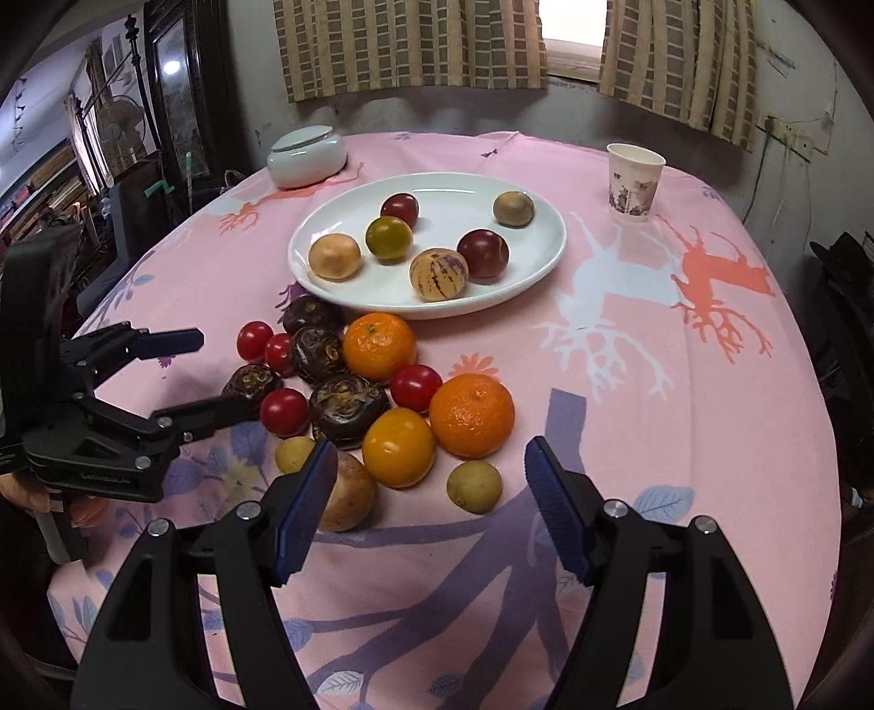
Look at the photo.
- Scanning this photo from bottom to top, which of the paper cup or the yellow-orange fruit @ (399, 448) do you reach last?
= the paper cup
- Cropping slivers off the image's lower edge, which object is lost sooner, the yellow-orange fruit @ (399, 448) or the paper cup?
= the yellow-orange fruit
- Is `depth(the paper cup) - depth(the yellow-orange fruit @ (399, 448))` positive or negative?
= positive
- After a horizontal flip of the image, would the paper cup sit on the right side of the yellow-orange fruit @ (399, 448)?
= no
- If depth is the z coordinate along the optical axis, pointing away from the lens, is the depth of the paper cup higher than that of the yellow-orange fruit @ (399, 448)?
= yes
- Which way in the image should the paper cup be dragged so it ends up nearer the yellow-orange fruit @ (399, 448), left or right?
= left
